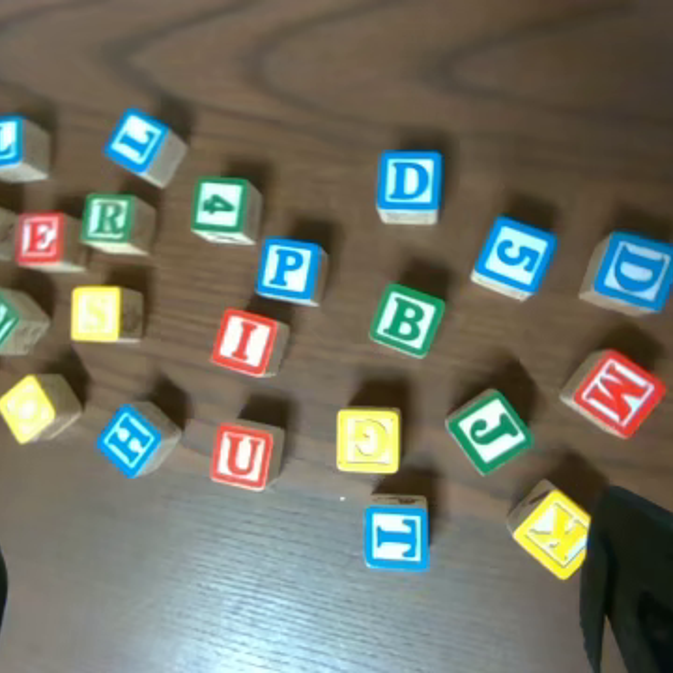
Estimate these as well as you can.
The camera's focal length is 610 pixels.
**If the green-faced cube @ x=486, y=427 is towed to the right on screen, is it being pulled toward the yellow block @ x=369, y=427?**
no

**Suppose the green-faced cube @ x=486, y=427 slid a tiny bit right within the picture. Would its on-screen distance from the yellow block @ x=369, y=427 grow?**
yes

